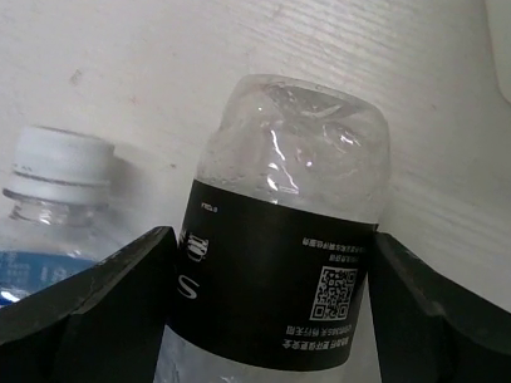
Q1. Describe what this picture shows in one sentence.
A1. A clear plastic bottle with a black label sits between two dark gripper fingers on a pale surface, with another bottle with a white cap to its left.

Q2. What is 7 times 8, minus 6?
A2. It is 50.

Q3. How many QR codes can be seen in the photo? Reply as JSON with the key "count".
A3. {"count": 1}

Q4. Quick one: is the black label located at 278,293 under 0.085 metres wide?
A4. yep

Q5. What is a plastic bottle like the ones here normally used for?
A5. It is normally used to hold liquids, such as drinks.

